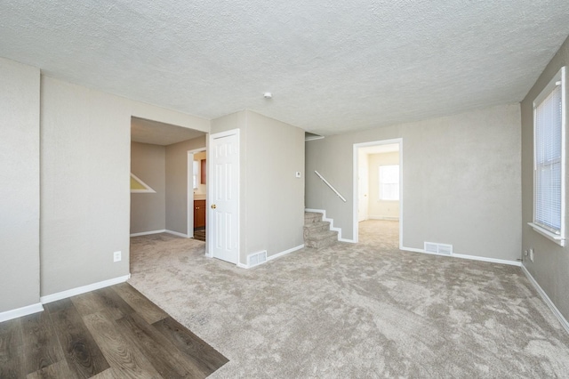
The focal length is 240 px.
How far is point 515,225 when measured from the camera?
359 centimetres

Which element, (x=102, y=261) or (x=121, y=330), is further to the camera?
(x=102, y=261)

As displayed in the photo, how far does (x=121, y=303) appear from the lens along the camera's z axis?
8.27 ft

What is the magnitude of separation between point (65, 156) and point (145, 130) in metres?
2.31

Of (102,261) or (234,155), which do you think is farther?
(234,155)

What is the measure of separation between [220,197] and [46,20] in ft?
9.15

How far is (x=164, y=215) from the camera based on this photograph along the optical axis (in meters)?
6.54

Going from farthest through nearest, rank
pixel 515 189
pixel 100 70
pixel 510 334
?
pixel 515 189
pixel 100 70
pixel 510 334

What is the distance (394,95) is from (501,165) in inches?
86.8

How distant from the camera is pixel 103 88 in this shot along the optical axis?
2.86m

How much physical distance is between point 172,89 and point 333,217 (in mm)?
4066

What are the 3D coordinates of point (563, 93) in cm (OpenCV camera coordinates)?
(240, -82, 204)

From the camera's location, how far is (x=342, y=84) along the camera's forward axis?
2754 mm

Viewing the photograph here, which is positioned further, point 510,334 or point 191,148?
point 191,148

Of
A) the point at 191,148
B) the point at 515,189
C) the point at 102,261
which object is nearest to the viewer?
the point at 102,261

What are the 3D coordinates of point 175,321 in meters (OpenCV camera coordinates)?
(-1.00, 1.21, 2.17)

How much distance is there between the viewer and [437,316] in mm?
2227

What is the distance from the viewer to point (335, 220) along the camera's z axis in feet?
17.9

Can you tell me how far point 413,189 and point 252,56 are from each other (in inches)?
149

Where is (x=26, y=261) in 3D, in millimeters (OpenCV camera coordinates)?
(-2536, 703, 2324)

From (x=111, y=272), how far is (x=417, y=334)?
3.49m

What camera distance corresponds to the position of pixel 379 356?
5.58 feet

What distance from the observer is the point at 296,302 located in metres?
2.52
